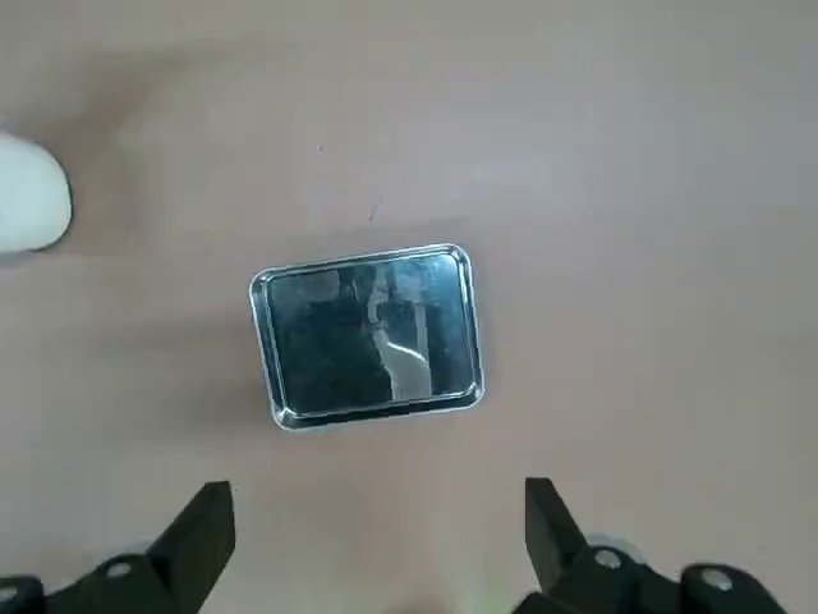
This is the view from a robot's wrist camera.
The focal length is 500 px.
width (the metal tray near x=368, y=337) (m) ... 0.267
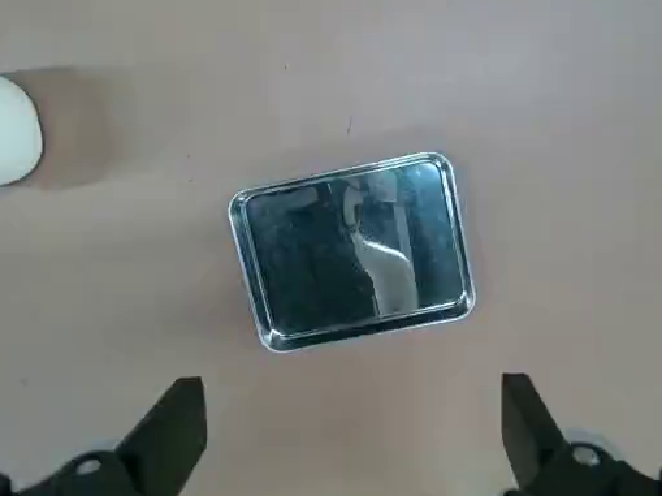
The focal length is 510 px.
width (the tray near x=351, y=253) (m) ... 0.266
